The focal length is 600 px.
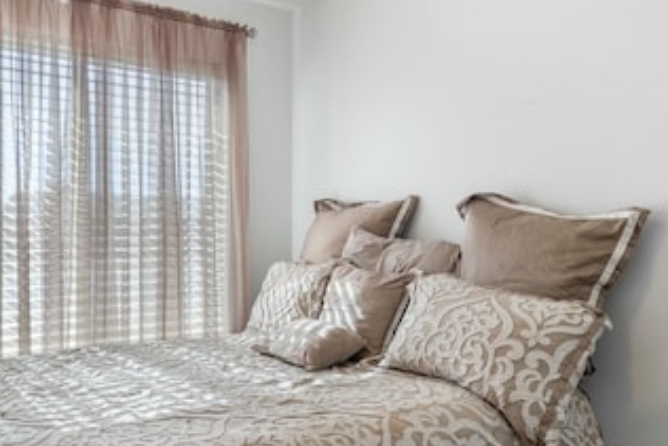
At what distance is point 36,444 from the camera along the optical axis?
1.31 meters

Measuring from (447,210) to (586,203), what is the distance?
0.64 m

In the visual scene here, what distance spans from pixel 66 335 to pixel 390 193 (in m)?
1.71

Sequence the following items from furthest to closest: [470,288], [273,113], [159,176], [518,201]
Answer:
[273,113], [159,176], [518,201], [470,288]

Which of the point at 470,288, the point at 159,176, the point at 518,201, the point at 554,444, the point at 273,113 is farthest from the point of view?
the point at 273,113

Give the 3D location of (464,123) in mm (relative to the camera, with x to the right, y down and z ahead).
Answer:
(557, -433, 2745)

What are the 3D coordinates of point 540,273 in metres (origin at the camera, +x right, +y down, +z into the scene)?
(0.69, 0.18, 2.12)

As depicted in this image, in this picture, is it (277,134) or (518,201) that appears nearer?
(518,201)

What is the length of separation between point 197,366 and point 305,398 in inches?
23.5

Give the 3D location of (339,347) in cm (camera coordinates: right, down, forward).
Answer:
(1, 46, 222)

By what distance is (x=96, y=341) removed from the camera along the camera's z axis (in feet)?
9.10

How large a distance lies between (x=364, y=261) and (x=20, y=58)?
180 cm

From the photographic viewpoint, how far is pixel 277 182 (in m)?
3.62

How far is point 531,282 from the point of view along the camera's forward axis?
212 centimetres

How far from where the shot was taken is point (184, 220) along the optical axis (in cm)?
312

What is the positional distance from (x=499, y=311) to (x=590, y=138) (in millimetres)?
804

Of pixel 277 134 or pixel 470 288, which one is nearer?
pixel 470 288

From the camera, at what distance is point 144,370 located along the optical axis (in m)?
2.12

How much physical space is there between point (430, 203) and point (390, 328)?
2.49 ft

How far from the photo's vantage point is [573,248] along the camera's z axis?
2098mm

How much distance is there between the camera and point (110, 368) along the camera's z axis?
2148 mm

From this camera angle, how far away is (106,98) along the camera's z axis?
2.86 meters
